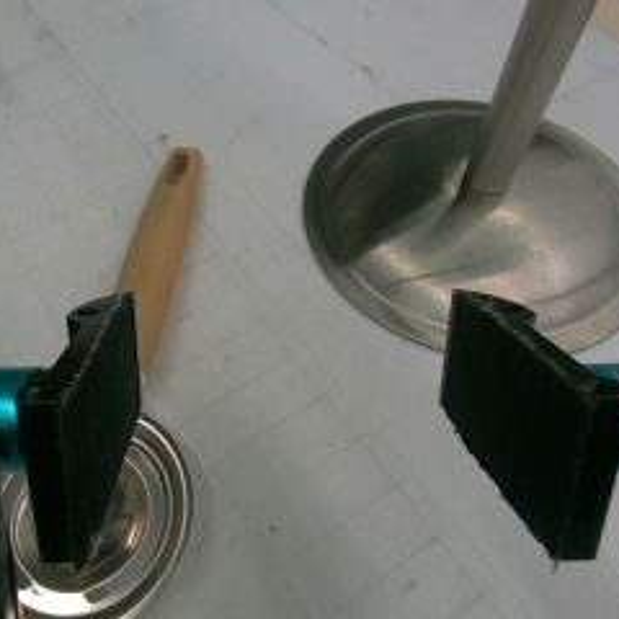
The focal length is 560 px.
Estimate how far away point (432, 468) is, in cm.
18.6
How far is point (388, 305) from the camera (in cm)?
21.8
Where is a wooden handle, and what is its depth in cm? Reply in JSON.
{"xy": [148, 269], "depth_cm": 21.7}
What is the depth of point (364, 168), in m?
0.258
